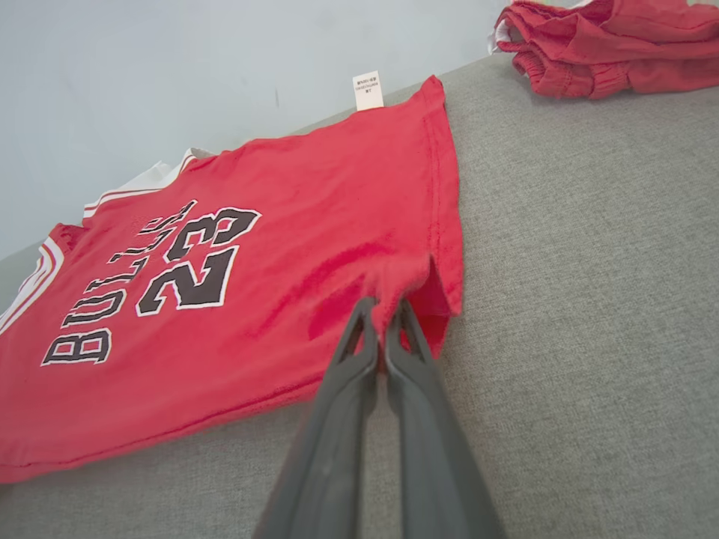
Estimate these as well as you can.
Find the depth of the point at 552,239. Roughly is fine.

roughly 7 in

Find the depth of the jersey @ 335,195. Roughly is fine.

roughly 10 in

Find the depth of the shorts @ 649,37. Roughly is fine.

roughly 8 in

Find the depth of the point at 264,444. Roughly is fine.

roughly 6 in

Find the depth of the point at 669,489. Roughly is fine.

roughly 4 in

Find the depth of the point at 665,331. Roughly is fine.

roughly 5 in

